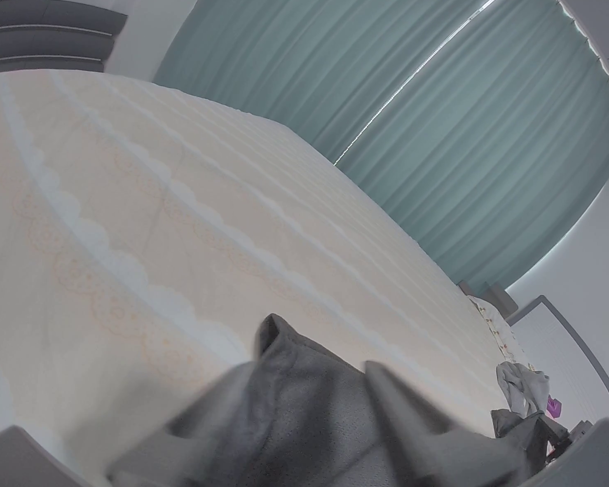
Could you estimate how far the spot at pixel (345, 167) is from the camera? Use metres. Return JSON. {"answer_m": 1.313}
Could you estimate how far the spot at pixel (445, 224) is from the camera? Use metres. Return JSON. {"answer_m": 1.297}
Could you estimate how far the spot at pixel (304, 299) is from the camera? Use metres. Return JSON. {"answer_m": 0.154}
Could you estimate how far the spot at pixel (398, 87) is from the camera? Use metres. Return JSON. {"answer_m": 1.054}
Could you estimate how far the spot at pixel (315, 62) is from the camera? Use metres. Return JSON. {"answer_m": 1.112}
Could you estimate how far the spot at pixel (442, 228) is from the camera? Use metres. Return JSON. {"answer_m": 1.312}
